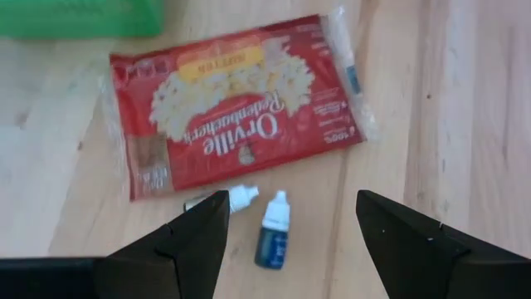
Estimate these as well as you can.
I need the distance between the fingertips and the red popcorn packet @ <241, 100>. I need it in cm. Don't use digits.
ten centimetres

